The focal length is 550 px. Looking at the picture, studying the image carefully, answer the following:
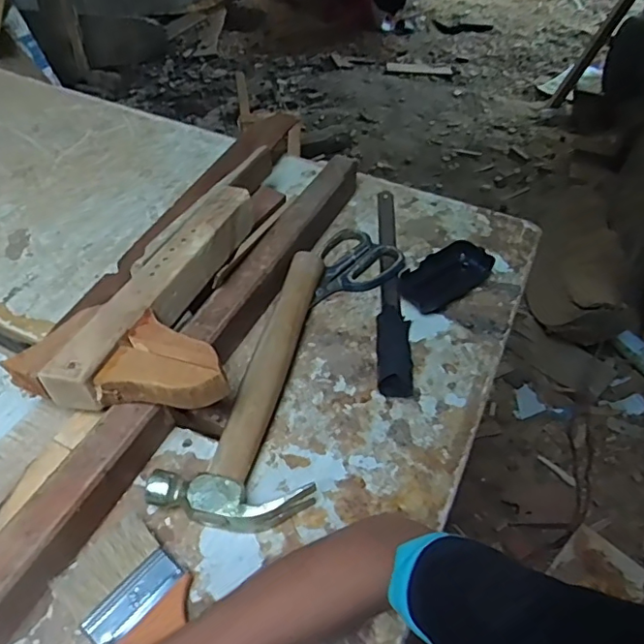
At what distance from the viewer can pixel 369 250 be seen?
0.63 meters

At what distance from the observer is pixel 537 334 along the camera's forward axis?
61.27 inches

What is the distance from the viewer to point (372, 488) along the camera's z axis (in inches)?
17.50

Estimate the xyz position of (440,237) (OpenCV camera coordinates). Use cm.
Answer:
(14.3, -10.2, 67.2)

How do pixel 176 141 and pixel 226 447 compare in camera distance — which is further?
pixel 176 141

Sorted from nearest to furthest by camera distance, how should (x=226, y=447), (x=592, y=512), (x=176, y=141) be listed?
(x=226, y=447) → (x=176, y=141) → (x=592, y=512)

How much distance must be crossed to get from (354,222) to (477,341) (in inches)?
8.75

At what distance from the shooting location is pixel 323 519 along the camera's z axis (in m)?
0.42

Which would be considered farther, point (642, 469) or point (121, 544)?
point (642, 469)

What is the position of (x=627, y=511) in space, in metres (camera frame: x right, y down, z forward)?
(0.688, 0.428, 1.245)

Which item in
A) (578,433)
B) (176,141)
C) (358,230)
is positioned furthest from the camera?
(578,433)

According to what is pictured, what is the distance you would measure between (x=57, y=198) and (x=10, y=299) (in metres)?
0.18

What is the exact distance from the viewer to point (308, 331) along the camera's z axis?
559 mm

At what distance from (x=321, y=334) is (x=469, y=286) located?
0.602ft

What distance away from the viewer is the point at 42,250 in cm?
62.7

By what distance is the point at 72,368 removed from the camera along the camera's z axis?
16.18 inches

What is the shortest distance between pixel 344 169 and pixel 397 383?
0.29 metres

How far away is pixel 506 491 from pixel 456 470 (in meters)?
0.90

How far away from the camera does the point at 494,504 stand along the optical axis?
4.062ft

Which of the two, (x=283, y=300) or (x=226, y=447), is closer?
(x=226, y=447)

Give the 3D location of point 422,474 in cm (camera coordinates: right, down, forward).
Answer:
(8.3, 12.6, 45.5)

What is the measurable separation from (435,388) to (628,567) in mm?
951

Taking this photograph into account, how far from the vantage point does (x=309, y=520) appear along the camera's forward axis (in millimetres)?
424
